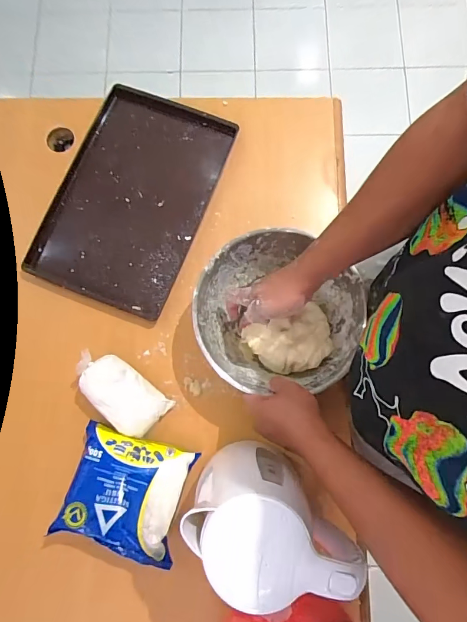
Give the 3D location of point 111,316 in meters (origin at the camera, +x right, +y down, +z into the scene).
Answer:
(-0.198, 0.008, 0.631)

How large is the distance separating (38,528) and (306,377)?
1.521 feet

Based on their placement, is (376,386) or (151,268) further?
(151,268)

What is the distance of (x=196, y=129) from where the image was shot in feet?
2.21

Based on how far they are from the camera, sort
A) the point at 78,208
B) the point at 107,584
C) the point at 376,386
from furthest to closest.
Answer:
1. the point at 78,208
2. the point at 107,584
3. the point at 376,386

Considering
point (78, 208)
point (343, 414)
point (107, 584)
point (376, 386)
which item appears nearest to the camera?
point (376, 386)

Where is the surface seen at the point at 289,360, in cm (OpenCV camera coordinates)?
(7.9, 7.0, 54.5)

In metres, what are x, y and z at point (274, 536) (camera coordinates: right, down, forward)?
(0.039, 0.215, 0.371)

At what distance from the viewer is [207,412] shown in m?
0.60

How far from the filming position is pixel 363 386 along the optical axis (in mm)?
376

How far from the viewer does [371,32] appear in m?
1.60

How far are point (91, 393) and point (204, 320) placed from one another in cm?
19.6

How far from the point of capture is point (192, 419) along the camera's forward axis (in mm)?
595

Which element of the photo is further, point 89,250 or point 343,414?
point 89,250

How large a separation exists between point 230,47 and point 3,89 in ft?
4.66

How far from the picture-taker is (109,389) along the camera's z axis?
1.840ft

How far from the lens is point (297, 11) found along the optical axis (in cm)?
157.1

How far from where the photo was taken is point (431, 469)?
28.8 cm

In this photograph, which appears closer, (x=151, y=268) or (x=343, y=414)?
(x=343, y=414)

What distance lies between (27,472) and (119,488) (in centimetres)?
20.4

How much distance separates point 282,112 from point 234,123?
8.8 centimetres

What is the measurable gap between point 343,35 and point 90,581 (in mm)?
1949

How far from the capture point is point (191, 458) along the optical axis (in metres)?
0.56
